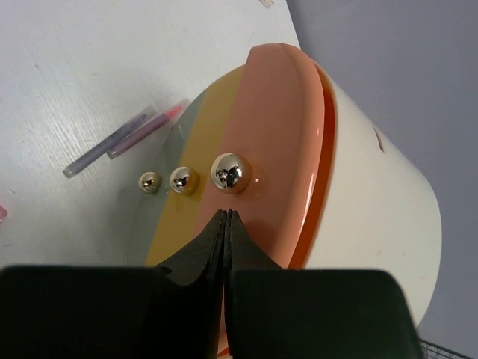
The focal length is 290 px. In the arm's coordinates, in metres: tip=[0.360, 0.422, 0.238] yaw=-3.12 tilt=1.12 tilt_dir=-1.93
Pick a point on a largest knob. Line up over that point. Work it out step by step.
Largest knob: pixel (230, 170)
Going straight down, the gripper lands at: (115, 214)
Gap right in the image ≈ 0.004 m
Gap up in the image ≈ 0.024 m
Image right, in the arm's axes = (cos(yaw), sin(yaw)) = (cos(-3.12), sin(-3.12)) = (-1.000, -0.022)
Image up, in the arm's axes = (-sin(yaw), cos(yaw)) = (0.022, -1.000)
Move = gap right * image right + gap up * image up = 0.004 * (-1.000, -0.022) + 0.024 * (0.022, -1.000) = (-0.003, -0.024) m
Goal = tip + move = (0.360, 0.422) + (-0.003, -0.024) = (0.357, 0.398) m
Distance to move = sqrt((-0.003)^2 + (-0.024)^2) = 0.024 m
Lined up before the move (within 0.02 m)? 0.024 >= 0.02, so no
